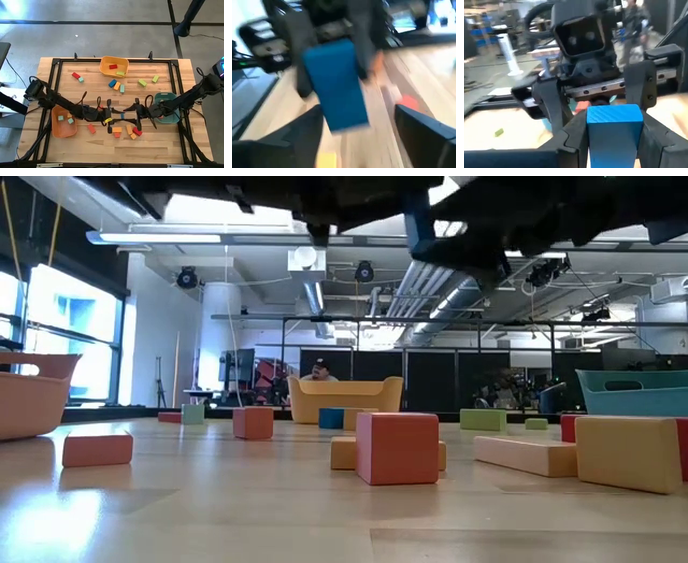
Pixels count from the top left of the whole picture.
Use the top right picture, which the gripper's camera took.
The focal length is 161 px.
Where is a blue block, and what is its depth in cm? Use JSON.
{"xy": [613, 136], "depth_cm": 8.6}
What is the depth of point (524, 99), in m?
0.18
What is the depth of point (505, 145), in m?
0.39
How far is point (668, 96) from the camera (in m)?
0.49
